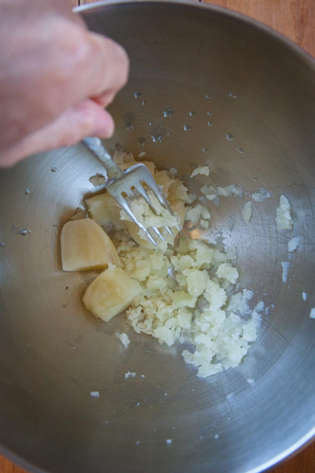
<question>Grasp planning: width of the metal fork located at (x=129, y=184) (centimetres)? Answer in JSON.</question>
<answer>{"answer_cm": 2.8}</answer>
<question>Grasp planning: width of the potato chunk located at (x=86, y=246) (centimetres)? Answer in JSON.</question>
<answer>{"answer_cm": 3.7}</answer>
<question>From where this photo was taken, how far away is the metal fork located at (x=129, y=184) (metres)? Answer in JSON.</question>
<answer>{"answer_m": 0.330}</answer>
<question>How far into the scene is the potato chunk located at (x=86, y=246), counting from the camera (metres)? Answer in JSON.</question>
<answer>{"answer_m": 0.357}</answer>
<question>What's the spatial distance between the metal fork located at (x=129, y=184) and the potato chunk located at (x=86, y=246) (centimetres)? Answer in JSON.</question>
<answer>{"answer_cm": 5.9}</answer>
